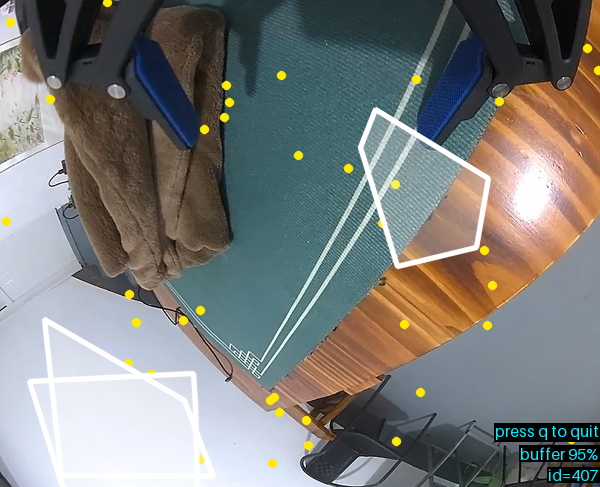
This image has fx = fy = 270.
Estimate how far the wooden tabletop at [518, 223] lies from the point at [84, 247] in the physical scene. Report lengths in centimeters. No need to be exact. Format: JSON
{"estimate_cm": 231}

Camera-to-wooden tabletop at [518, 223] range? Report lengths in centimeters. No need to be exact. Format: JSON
{"estimate_cm": 10}

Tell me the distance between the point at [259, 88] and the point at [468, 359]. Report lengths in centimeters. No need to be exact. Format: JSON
{"estimate_cm": 138}

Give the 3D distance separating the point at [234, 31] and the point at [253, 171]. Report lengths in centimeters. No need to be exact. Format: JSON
{"estimate_cm": 10}

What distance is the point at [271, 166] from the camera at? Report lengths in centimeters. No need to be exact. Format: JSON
{"estimate_cm": 17}

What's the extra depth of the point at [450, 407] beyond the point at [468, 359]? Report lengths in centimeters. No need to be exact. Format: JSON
{"estimate_cm": 22}

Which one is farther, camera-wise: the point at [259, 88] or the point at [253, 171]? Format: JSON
{"estimate": "point at [253, 171]"}

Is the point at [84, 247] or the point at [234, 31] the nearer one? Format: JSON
{"estimate": "point at [234, 31]"}

